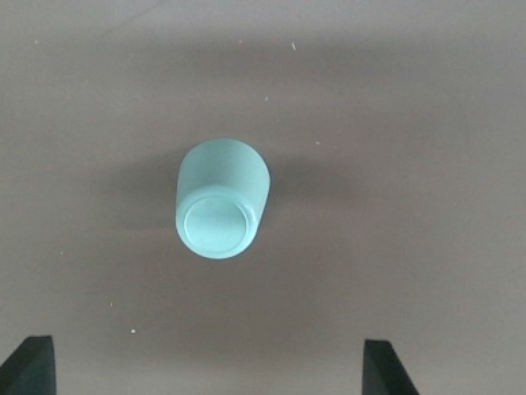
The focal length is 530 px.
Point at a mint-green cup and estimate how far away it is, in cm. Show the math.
Position in the image: (223, 180)
Edge pixels: (177, 191), (264, 206)
Size in pixels = sqrt((264 - 177)^2 + (206 - 191)^2) = 88 px
Real size: about 6.4 cm
Depth = focal length * real size / size in pixels = 530 * 6.4 / 88 = 38.5 cm
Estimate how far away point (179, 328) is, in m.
0.490
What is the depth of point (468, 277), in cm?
46.6
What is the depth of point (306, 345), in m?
0.494
